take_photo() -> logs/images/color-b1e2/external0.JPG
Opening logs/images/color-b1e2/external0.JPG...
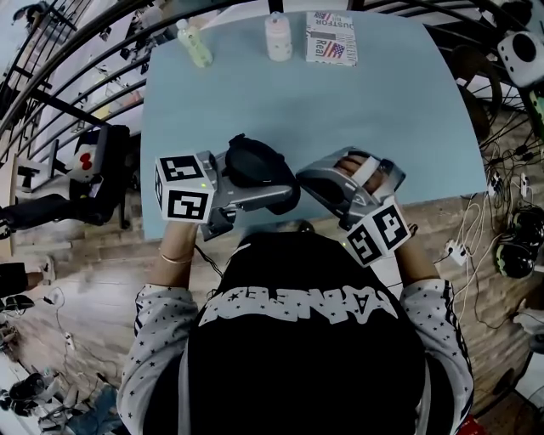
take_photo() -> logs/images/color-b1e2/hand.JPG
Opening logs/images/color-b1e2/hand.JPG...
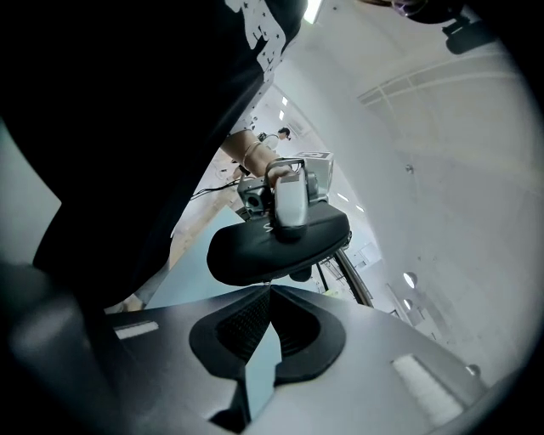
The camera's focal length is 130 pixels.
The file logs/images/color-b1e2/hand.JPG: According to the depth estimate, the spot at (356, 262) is 5.14m from the camera.
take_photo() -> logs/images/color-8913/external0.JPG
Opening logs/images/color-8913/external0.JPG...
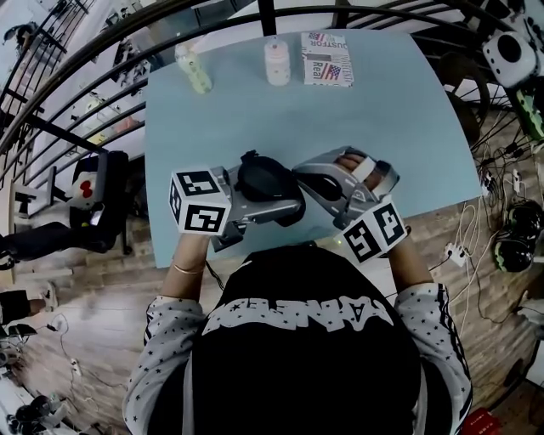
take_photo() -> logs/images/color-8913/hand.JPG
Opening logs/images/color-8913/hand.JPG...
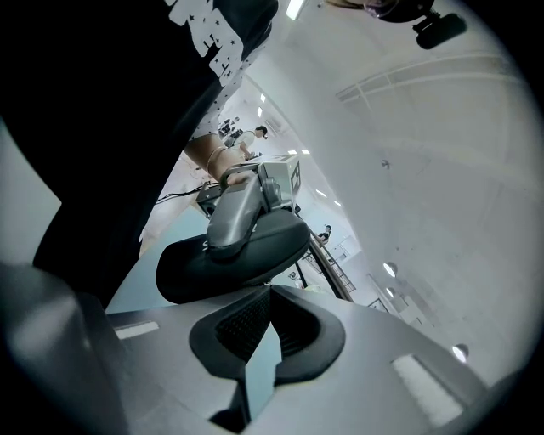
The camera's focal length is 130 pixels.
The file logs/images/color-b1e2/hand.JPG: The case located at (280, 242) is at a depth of 0.10m.
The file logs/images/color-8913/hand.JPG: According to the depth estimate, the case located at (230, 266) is 0.08m from the camera.
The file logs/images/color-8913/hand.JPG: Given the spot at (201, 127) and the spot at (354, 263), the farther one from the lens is the spot at (354, 263).
